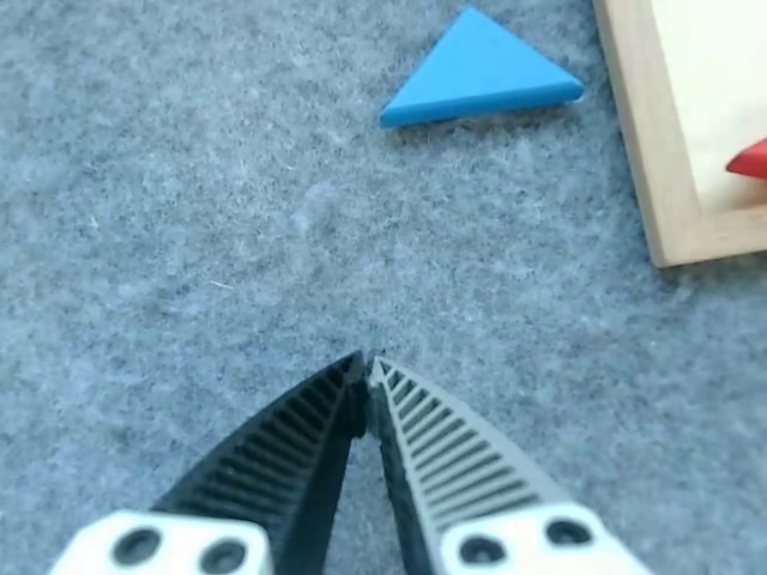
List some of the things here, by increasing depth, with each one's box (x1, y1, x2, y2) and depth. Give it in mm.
1. red block: [727, 139, 767, 180], 113 mm
2. wooden tray: [594, 0, 767, 267], 124 mm
3. blue triangle block: [380, 7, 584, 127], 126 mm

